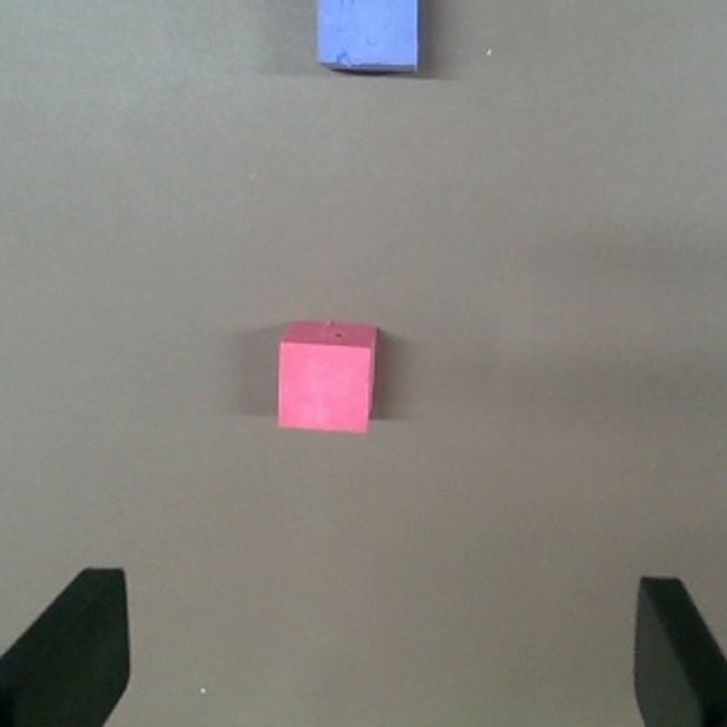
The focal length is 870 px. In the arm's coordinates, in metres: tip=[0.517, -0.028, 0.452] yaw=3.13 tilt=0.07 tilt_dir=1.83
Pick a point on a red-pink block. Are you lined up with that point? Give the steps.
Red-pink block: at (328, 357)
Going straight down, the gripper lands at: (411, 287)
Offset right in the picture ≈ -0.054 m
Offset up in the picture ≈ -0.037 m
Picture right, in the arm's axes = (cos(yaw), sin(yaw)) = (cos(3.13), sin(3.13)) = (-1.000, 0.012)
Picture up, in the arm's axes = (-sin(yaw), cos(yaw)) = (-0.012, -1.000)
Move = offset right × picture right + offset up × picture up = -0.054 × (-1.000, 0.012) + (-0.037) × (-0.012, -1.000) = (0.054, 0.036) m
New position = tip + move = (0.517, -0.028) + (0.054, 0.036) = (0.571, 0.008) m
Distance to move = √(0.054² + 0.036²) = 0.065 m
Lined up (within 0.02 m)? 0.065 ≥ 0.02, so no
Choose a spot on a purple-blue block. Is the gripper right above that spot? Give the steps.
Purple-blue block: at (369, 1)
Going straight down, the gripper lands at: (411, 287)
Offset right in the picture ≈ -0.020 m
Offset up in the picture ≈ 0.187 m
Picture right, in the arm's axes = (cos(yaw), sin(yaw)) = (cos(3.13), sin(3.13)) = (-1.000, 0.012)
Picture up, in the arm's axes = (-sin(yaw), cos(yaw)) = (-0.012, -1.000)
Move = offset right × picture right + offset up × picture up = -0.020 × (-1.000, 0.012) + 0.187 × (-0.012, -1.000) = (0.018, -0.187) m
New position = tip + move = (0.517, -0.028) + (0.018, -0.187) = (0.535, -0.215) m
Distance to move = √(0.018² + (-0.187)²) = 0.188 m
Lined up (within 0.02 m)? 0.188 ≥ 0.02, so no
